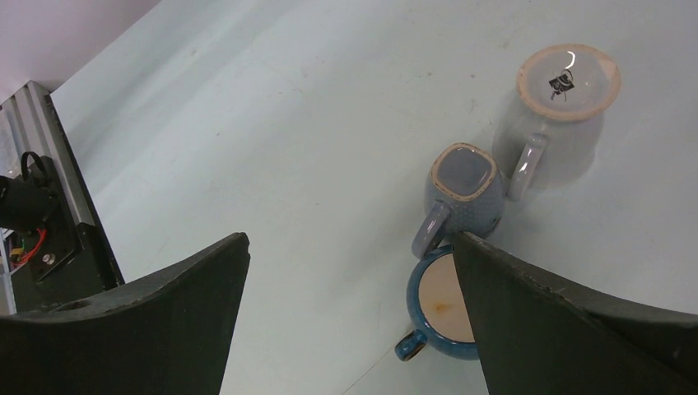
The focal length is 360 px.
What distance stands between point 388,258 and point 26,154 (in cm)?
54.0

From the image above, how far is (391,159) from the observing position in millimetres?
374

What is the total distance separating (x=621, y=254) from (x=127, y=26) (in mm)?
836

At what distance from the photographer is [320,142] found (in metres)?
0.41

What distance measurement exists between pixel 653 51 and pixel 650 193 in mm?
148

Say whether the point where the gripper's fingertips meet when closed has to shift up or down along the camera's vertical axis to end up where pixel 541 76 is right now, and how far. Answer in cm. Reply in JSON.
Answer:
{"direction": "up", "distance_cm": 10.7}

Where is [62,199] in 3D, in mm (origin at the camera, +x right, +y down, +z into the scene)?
(-398, 1, 482)

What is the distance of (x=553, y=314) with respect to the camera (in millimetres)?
77

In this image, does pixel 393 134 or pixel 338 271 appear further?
pixel 393 134

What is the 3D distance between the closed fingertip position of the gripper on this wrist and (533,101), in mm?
188

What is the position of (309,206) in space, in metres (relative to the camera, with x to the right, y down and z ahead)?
(-0.046, 0.008, 0.382)

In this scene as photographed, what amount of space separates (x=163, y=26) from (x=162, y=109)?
177 mm

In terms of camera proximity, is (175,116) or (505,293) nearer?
(505,293)

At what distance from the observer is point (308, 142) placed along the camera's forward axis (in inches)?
16.24

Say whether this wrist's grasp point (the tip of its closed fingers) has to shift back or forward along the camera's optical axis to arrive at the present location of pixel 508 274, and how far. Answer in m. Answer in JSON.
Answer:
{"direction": "back", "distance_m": 0.050}

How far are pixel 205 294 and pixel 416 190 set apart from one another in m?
0.27

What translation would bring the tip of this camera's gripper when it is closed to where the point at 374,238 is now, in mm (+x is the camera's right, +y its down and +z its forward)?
(23, 22, 199)

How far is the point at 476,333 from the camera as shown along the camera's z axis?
124 millimetres

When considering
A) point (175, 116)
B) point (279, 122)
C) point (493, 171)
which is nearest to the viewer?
point (493, 171)

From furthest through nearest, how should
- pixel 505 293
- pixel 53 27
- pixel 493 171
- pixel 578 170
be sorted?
pixel 53 27 > pixel 578 170 > pixel 493 171 > pixel 505 293

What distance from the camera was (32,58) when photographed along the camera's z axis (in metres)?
0.62

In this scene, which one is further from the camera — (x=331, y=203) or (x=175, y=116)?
(x=175, y=116)

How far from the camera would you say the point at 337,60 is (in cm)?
44.5

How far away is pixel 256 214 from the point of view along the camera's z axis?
0.40m

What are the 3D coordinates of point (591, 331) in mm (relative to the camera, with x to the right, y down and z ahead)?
(44, 24, 64)

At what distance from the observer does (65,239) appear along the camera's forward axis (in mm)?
452

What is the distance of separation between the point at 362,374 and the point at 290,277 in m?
0.11
